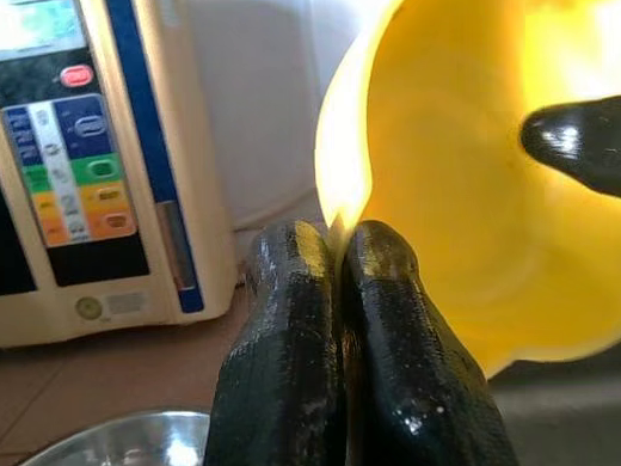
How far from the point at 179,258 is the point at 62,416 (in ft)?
0.420

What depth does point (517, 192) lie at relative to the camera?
0.587 ft

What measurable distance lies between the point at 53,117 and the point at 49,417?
0.200m

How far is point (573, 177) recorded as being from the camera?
160 millimetres

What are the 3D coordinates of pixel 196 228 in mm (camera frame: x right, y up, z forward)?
(-84, 3, 348)

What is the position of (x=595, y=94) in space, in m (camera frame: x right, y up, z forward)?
(0.099, 0.048, 0.168)

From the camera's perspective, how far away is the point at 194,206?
0.345m

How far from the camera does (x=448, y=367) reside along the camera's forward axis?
0.204 ft

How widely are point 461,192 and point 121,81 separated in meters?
0.242

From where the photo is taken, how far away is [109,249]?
1.127 feet

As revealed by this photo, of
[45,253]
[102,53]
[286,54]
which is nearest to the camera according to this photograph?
[102,53]

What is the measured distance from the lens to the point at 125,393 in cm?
32.7

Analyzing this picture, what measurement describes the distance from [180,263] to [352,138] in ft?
0.897

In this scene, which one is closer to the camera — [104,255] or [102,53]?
[102,53]

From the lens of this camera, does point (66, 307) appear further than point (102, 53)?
Yes

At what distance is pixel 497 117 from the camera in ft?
0.581

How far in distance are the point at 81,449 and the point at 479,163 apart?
0.231m

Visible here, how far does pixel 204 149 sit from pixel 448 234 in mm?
264

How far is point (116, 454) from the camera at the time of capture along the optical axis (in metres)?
0.240

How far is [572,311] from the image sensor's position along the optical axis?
0.157 meters

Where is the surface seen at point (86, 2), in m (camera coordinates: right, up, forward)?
(-0.143, 0.146, 0.297)

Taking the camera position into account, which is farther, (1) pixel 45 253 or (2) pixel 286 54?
(2) pixel 286 54

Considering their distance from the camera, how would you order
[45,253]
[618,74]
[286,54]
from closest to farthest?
1. [618,74]
2. [45,253]
3. [286,54]
